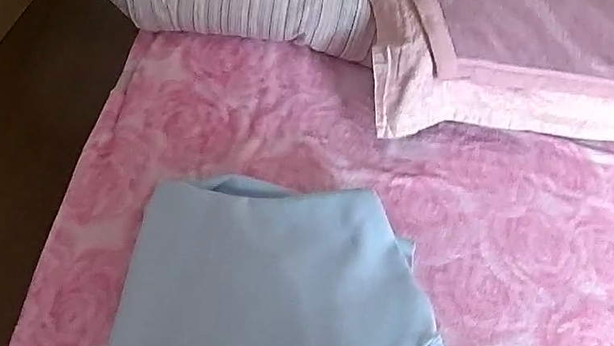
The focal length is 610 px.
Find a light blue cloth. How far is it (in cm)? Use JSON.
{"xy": [260, 295], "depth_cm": 51.3}
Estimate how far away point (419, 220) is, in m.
0.628
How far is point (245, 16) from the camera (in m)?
0.748
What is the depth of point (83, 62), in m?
1.705
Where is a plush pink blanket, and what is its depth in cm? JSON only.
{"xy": [576, 273], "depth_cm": 58.9}
